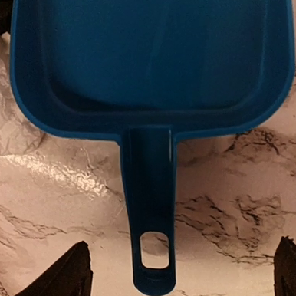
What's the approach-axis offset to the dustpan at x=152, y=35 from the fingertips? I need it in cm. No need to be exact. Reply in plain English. Along where the gripper points, the separation between its tips and the dustpan at x=152, y=35 is 6 cm.
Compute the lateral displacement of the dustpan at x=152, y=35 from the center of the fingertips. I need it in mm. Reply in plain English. The off-center distance of the dustpan at x=152, y=35 from the gripper centerline is 13 mm to the left.
